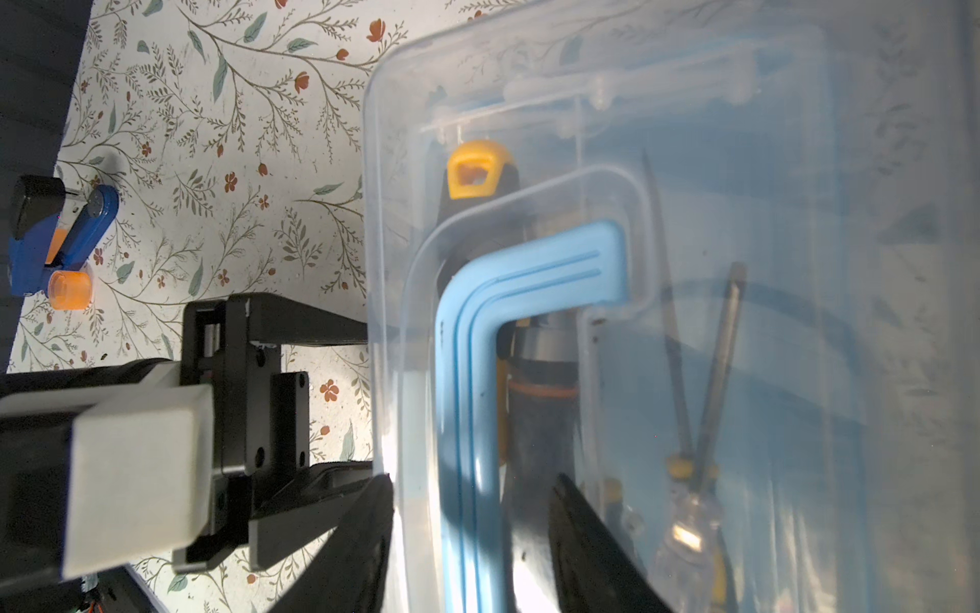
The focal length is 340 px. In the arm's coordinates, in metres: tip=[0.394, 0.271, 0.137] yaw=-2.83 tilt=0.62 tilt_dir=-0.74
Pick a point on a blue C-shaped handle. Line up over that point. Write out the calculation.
Blue C-shaped handle: at (563, 271)
Where the gripper would land: (471, 492)
Error right in the picture ≈ 0.027 m
Error up in the picture ≈ 0.057 m
Picture right, in the arm's axes = (cos(yaw), sin(yaw)) = (cos(-2.83), sin(-2.83)) = (-0.952, -0.307)
Picture up, in the arm's axes = (-sin(yaw), cos(yaw)) = (0.307, -0.952)
Move = error right × picture right + error up × picture up = 0.027 × (-0.952, -0.307) + 0.057 × (0.307, -0.952) = (-0.008, -0.063) m
Goal = tip + move = (0.394, 0.271) + (-0.008, -0.063) = (0.386, 0.208) m
Distance to move = √((-0.008)² + (-0.063)²) = 0.064 m
Lined up to begin with (within 0.02 m)? 0.064 ≥ 0.02, so no
